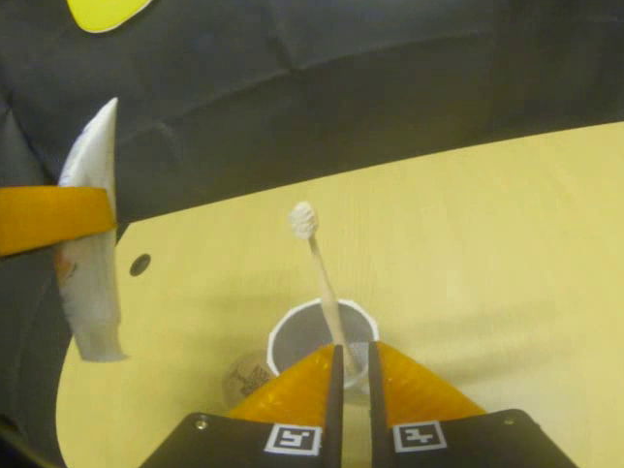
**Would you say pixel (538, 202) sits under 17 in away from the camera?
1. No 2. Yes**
2

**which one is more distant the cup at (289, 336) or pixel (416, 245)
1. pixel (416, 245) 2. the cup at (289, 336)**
1

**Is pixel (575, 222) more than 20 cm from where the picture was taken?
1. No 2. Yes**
2

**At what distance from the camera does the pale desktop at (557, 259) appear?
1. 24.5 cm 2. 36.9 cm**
1

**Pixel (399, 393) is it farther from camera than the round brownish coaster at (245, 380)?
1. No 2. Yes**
1

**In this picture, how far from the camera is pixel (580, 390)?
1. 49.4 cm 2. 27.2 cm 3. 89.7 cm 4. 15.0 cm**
4

